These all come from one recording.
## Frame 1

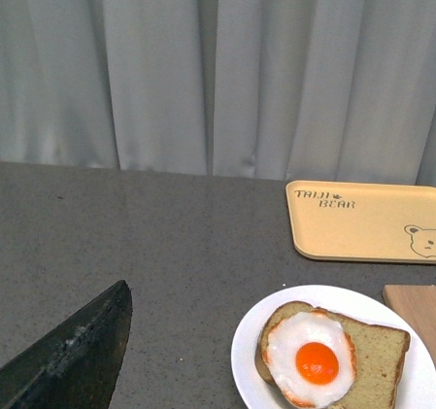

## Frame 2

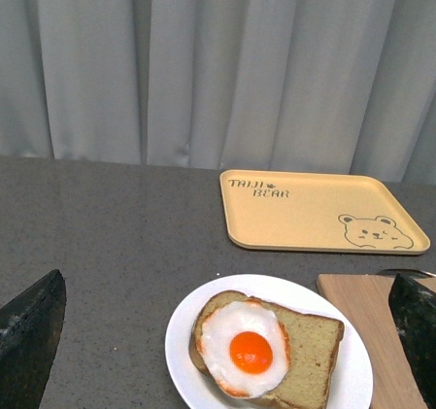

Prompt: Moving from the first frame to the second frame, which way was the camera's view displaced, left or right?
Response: right

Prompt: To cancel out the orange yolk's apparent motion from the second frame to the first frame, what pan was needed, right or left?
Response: right

